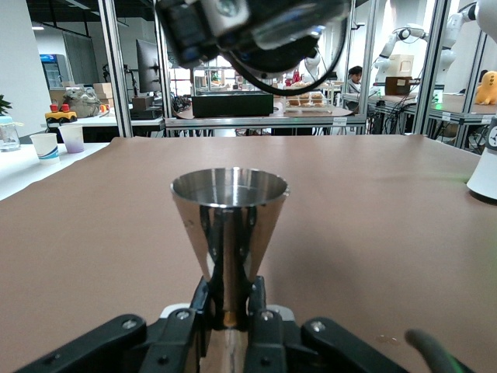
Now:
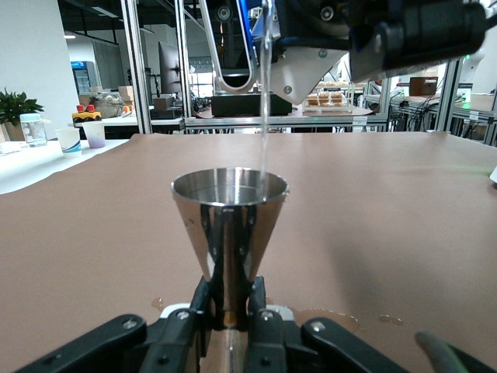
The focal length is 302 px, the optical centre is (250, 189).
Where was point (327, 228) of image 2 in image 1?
[317, 240]
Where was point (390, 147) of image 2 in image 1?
[370, 151]
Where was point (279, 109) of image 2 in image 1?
[260, 109]
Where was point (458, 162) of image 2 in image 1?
[435, 167]
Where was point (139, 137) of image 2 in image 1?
[120, 141]
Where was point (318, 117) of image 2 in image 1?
[298, 118]
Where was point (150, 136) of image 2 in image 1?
[131, 139]
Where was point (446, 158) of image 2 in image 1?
[425, 163]
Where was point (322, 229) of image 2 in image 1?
[313, 242]
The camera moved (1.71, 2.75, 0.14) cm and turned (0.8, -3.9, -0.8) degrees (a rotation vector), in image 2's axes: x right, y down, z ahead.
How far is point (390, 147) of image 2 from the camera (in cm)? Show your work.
In image 1: (370, 151)
Lens distortion: small
Corrected for the turn = (370, 151) rotated by (-0.8, 3.9, 0.8) degrees = (395, 156)
Shift in y = 156 − 147 = 9 px, too small to triangulate
Depth ≈ 91.2 cm
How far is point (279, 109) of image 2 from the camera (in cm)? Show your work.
In image 1: (260, 109)
Lens distortion: small
Corrected for the turn = (260, 109) rotated by (-0.8, 3.9, 0.8) degrees = (282, 113)
Shift in y = 113 − 109 = 4 px, too small to triangulate
Depth ≈ 179.8 cm
